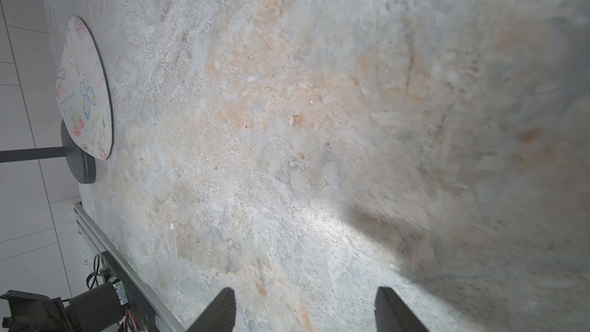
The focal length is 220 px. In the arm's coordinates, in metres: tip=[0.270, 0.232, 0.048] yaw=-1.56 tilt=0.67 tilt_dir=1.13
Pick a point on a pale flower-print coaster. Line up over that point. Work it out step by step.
Pale flower-print coaster: pixel (86, 88)
Going straight down, the gripper lands at: (345, 254)
Error right in the picture ~ -0.419 m
Error up in the picture ~ 0.109 m
Picture right, in the arm's axes = (cos(yaw), sin(yaw)) = (cos(-1.56), sin(-1.56)) = (0.011, -1.000)
Picture up, in the arm's axes = (-sin(yaw), cos(yaw)) = (1.000, 0.011)
Move = error right * picture right + error up * picture up = -0.419 * (0.011, -1.000) + 0.109 * (1.000, 0.011) = (0.104, 0.420) m
Target = tip + move = (0.270, 0.232) + (0.104, 0.420) = (0.374, 0.652) m
Distance to move = sqrt(0.104**2 + 0.420**2) = 0.433 m
Lined up to begin with (within 0.02 m)? 0.433 >= 0.02, so no
